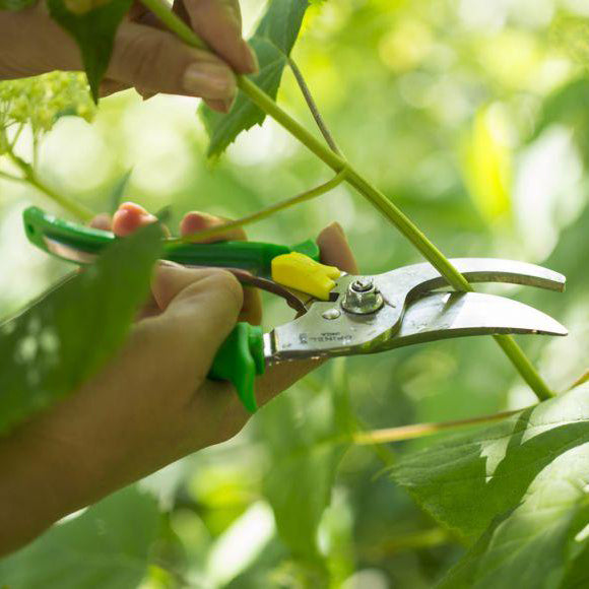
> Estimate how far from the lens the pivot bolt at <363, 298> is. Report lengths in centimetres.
~49.9 centimeters
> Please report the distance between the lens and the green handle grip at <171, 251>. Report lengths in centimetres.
~54.6 centimeters
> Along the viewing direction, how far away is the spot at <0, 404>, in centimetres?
~38.6 centimeters
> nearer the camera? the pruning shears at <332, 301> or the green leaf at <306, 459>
The pruning shears
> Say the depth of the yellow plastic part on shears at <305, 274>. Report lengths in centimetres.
~51.8 centimeters
